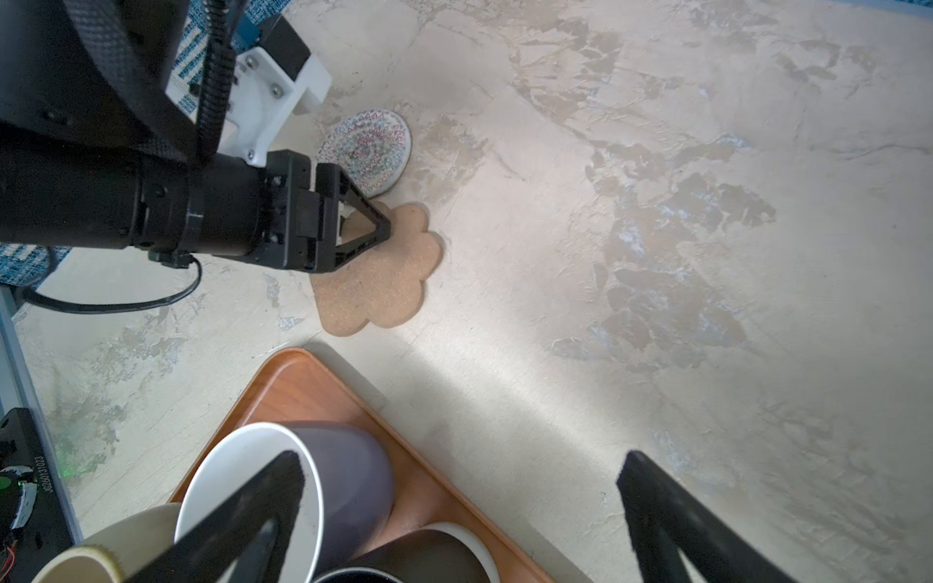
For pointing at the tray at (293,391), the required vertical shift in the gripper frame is down.
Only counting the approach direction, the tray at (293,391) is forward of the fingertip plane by 146 millimeters.
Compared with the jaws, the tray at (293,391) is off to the left.
